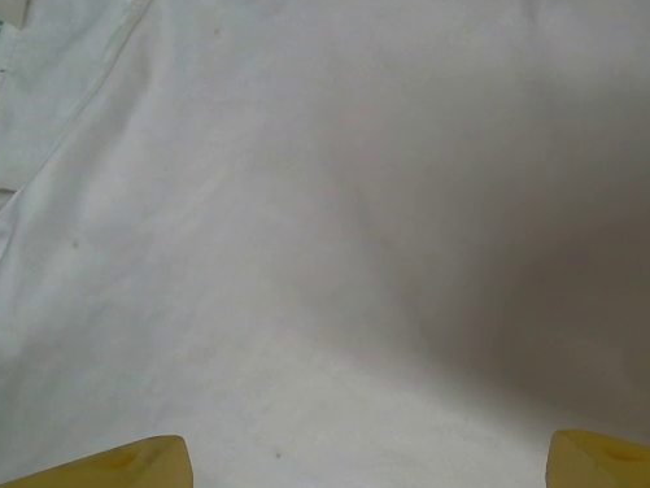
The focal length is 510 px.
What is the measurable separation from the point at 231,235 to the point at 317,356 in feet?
0.177

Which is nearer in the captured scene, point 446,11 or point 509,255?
point 509,255

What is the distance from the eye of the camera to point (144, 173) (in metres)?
0.209

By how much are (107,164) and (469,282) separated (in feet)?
0.531

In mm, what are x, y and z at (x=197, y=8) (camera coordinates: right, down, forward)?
(-50, -94, 209)

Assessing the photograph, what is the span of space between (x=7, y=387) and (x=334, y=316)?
167 mm

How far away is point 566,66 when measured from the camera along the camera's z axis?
133 millimetres

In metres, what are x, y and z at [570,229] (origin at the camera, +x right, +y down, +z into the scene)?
(0.063, -0.004, 0.126)

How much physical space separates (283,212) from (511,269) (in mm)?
77

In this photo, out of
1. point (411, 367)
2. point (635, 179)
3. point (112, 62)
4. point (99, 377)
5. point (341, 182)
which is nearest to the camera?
point (635, 179)

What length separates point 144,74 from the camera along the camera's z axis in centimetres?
21.8

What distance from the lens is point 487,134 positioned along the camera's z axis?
0.463ft

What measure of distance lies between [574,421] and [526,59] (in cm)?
9.8

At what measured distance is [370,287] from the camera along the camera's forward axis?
152 millimetres

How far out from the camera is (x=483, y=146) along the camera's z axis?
14.1cm

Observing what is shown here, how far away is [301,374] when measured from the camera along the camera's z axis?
6.23 inches

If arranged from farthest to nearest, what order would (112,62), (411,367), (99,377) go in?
(112,62) → (99,377) → (411,367)

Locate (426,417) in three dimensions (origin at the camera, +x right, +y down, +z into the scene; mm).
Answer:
(28, 48, 137)

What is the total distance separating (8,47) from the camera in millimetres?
275

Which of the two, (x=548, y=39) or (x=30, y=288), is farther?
(x=30, y=288)

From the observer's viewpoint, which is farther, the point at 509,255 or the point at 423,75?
the point at 423,75

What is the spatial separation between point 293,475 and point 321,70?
131mm

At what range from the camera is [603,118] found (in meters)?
0.126
